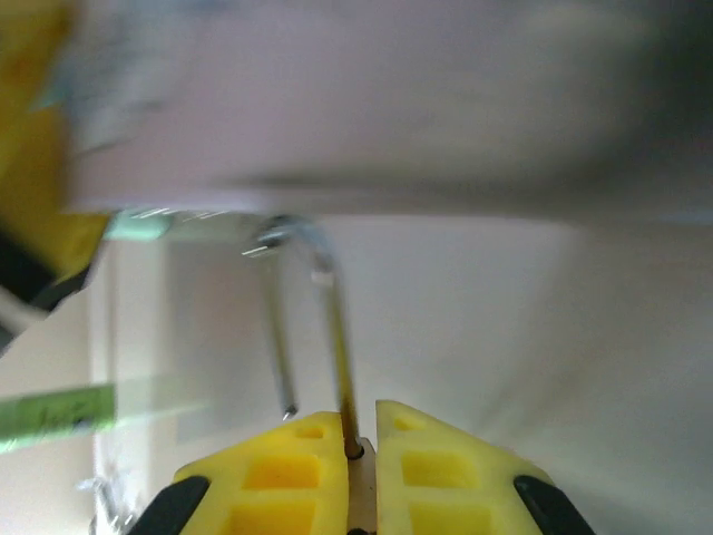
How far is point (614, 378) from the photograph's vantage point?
0.263ft

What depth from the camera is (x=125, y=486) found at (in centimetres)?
43.9

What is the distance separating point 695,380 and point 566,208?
0.121 ft

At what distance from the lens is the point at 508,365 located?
0.320 ft

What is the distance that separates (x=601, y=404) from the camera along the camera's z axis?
0.269 feet

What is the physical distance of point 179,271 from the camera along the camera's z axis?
0.286m

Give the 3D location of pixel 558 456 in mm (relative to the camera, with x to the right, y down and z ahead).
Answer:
(42, 39, 89)

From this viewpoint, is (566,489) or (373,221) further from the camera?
(373,221)

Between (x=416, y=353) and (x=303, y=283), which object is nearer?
(x=416, y=353)

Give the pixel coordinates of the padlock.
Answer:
[337, 334]

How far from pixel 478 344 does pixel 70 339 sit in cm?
69.4

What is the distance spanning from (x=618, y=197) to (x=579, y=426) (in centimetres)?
4.4

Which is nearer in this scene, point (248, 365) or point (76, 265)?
point (76, 265)

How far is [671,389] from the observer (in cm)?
7.3

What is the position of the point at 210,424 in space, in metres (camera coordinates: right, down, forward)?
(-0.081, 0.088, 0.245)

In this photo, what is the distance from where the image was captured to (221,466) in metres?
0.066

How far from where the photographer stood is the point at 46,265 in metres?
0.140
